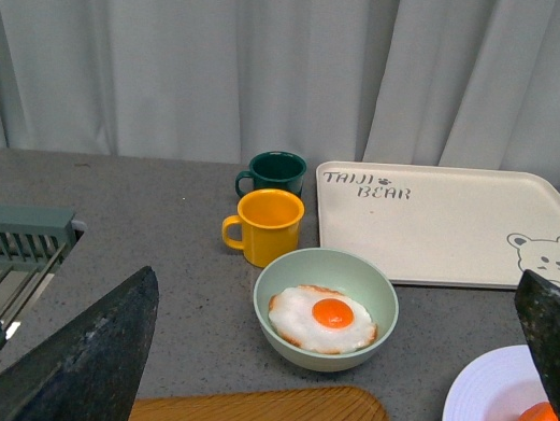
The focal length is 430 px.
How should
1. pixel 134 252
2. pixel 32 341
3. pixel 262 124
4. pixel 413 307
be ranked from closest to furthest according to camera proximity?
pixel 32 341
pixel 413 307
pixel 134 252
pixel 262 124

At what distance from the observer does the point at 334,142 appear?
2.275ft

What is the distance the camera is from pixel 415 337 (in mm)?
438

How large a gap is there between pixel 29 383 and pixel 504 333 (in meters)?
0.480

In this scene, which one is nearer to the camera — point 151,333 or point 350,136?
point 151,333

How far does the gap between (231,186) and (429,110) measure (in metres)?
0.330

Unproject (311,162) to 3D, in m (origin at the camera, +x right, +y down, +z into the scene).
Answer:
(0.053, -0.081, 0.719)

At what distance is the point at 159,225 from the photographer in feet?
1.912

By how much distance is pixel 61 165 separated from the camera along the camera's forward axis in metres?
0.711

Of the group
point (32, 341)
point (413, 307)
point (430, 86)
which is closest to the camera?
point (32, 341)

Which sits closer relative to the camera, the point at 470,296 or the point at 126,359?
the point at 126,359

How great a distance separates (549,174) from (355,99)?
35.6 cm

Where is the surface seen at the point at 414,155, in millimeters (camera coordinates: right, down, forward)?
(223, -91, 704)

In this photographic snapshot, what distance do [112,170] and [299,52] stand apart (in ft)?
1.156

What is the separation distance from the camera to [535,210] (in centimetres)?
64.0

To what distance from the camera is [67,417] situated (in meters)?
0.068

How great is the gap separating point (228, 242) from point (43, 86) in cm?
41.0

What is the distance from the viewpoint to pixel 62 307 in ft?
1.504

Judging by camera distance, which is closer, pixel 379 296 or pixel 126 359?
pixel 126 359

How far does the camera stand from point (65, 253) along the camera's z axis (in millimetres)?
597

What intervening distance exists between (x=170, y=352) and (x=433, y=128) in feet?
1.686

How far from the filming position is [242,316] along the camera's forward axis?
45.4 cm

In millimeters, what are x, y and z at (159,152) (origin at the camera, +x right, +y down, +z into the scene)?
(-203, -98, 728)
